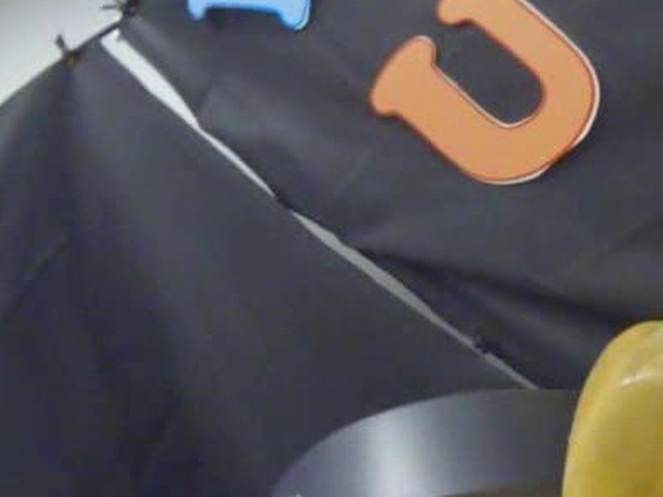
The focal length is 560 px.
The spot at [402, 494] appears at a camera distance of 15 cm.
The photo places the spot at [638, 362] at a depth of 7 cm.
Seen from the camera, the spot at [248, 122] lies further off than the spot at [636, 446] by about 97 cm.
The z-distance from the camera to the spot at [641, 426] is 7 cm.
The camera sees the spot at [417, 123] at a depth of 80 cm.
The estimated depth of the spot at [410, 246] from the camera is 92 cm.
